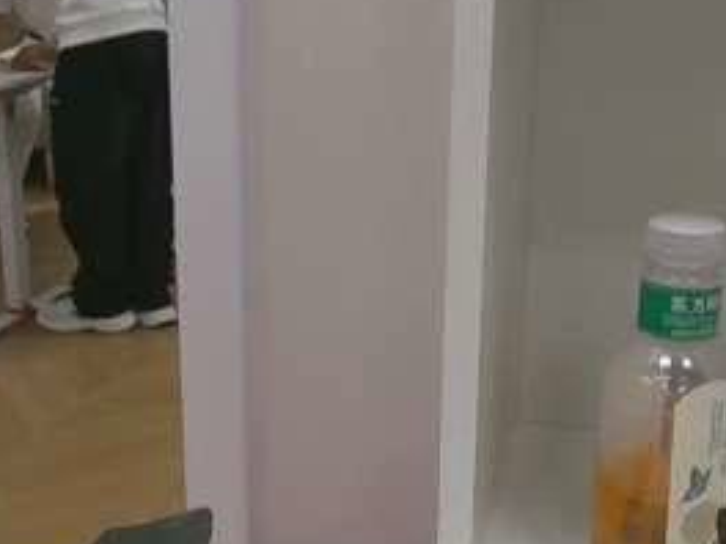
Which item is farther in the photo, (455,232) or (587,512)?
(587,512)

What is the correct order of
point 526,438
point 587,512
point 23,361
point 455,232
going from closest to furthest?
point 455,232
point 587,512
point 526,438
point 23,361

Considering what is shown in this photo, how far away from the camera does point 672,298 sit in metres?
0.53

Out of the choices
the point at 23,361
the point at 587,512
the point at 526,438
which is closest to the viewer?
the point at 587,512

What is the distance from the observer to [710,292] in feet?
1.72

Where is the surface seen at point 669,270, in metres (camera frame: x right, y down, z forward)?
(0.151, 0.000, 0.524)

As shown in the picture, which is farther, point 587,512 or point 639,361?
point 587,512

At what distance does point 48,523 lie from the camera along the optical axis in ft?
7.01

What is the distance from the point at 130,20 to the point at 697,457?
2.49m

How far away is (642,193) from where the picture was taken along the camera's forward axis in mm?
727

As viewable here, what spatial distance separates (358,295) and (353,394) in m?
0.08

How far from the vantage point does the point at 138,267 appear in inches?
124.89

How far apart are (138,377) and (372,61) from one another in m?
2.22

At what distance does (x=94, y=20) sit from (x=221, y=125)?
2.12m

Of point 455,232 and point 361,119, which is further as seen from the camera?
point 361,119

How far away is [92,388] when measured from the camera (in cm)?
279.3

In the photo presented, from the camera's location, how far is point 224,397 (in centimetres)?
84.3

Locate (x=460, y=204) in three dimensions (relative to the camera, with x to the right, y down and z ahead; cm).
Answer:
(4.7, -3.2, 51.1)

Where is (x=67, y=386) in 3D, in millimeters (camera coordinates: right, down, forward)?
(-758, 295, 2814)

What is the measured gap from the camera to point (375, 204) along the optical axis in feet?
2.57

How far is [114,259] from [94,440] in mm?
771

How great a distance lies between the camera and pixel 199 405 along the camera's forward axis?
0.84m

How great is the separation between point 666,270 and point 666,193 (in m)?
0.21
